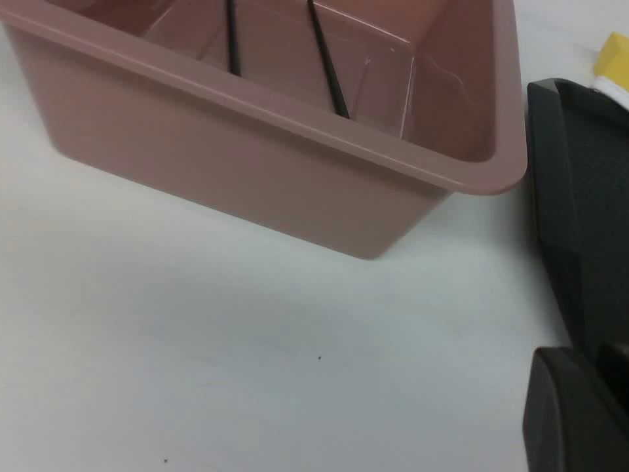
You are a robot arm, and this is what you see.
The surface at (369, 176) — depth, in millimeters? 229 mm
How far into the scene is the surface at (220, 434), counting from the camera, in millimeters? 212 mm
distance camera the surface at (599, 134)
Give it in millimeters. 440 mm
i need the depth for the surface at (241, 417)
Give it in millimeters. 218 mm
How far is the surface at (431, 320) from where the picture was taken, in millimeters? 275 mm
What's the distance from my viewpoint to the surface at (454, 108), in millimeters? 308 mm
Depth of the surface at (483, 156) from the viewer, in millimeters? 236 mm
